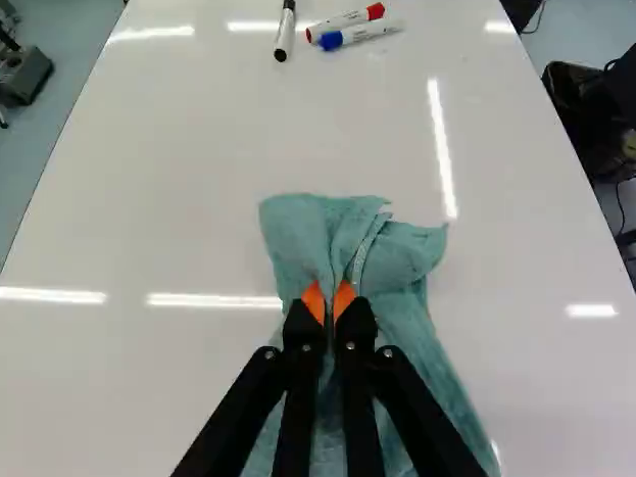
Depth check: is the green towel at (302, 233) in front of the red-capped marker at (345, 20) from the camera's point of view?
yes
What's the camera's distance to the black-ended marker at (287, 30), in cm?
about 33.5 centimeters
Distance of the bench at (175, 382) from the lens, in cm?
about 19.0 centimeters
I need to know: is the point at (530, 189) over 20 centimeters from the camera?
yes
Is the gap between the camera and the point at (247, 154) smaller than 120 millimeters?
no
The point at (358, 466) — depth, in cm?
about 7.5 centimeters
